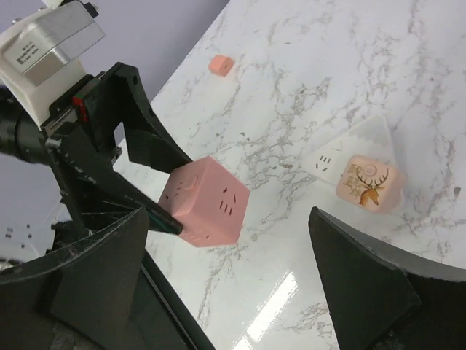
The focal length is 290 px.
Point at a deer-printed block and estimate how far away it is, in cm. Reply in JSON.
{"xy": [371, 184], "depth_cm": 32.3}
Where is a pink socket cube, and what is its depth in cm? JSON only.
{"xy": [202, 196], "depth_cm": 23.3}
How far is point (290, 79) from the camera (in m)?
0.569
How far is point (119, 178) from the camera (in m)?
0.213
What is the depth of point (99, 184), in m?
0.198
